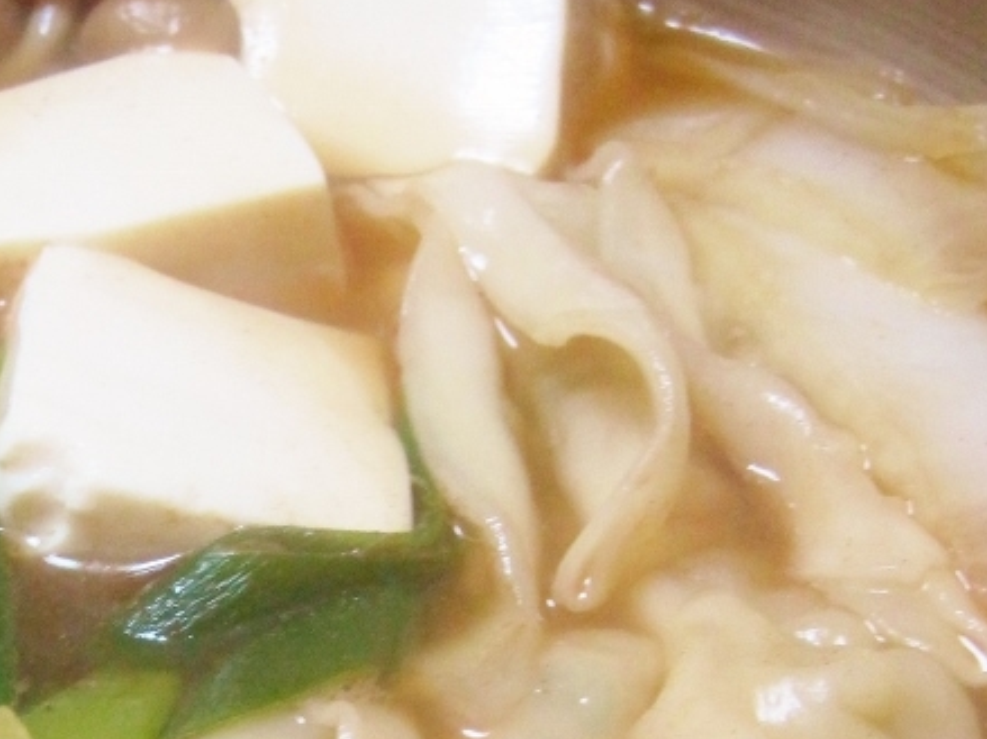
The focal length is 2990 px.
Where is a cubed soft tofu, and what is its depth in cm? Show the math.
Location: (180, 416)
Opposite edges: (1, 389), (403, 450)
Span in the image = sqrt((403 - 1)**2 + (450 - 389)**2) = 407 px
Actual span ~ 4.0 cm
Depth = focal length * actual span / span in the image = 2990 * 4.0 / 407 = 29.4 cm
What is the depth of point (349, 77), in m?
0.343
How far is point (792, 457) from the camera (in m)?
0.304
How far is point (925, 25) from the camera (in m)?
0.348
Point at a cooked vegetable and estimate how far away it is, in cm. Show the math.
Location: (286, 609)
Opposite edges: (118, 661), (457, 546)
Span in the image = sqrt((457 - 118)**2 + (661 - 546)**2) = 358 px
Actual span ~ 3.4 cm
Depth = focal length * actual span / span in the image = 2990 * 3.4 / 358 = 28.4 cm
